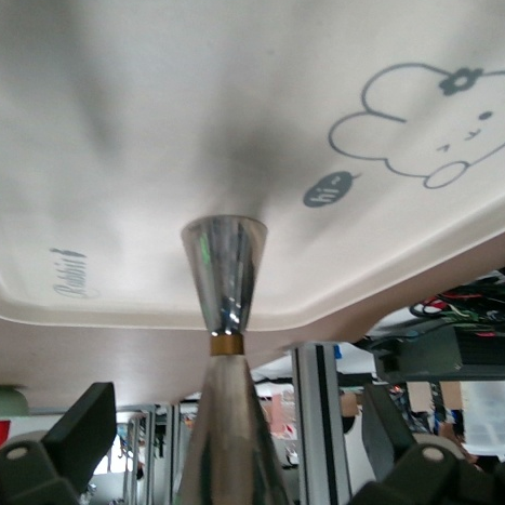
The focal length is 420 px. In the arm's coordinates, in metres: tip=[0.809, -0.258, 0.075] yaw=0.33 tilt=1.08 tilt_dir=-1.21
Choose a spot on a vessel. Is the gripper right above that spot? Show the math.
Vessel: at (223, 256)
Going straight down, the gripper lands at: (235, 340)
Offset right in the image ≈ -0.003 m
Offset up in the image ≈ 0.009 m
Image right, in the arm's axes = (cos(yaw), sin(yaw)) = (cos(0.33), sin(0.33)) = (0.946, 0.324)
Image up, in the arm's axes = (-sin(yaw), cos(yaw)) = (-0.324, 0.946)
Move = offset right · image right + offset up · image up = -0.003 · (0.946, 0.324) + 0.009 · (-0.324, 0.946) = (-0.006, 0.008) m
New position = tip + move = (0.809, -0.258) + (-0.006, 0.008) = (0.803, -0.250) m
Length of the move = √((-0.006)² + 0.008²) = 0.010 m
Lined up (within 0.02 m)? 0.010 < 0.02, so yes
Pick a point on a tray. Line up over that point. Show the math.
Tray: at (131, 115)
Going straight down, the gripper lands at: (235, 340)
Offset right in the image ≈ -0.022 m
Offset up in the image ≈ 0.081 m
Image right, in the arm's axes = (cos(yaw), sin(yaw)) = (cos(0.33), sin(0.33)) = (0.946, 0.324)
Image up, in the arm's axes = (-sin(yaw), cos(yaw)) = (-0.324, 0.946)
Move = offset right · image right + offset up · image up = -0.022 · (0.946, 0.324) + 0.081 · (-0.324, 0.946) = (-0.047, 0.069) m
New position = tip + move = (0.809, -0.258) + (-0.047, 0.069) = (0.762, -0.189) m
Length of the move = √((-0.047)² + 0.069²) = 0.083 m
Already lined up (within 0.02 m)? 0.083 ≥ 0.02, so no
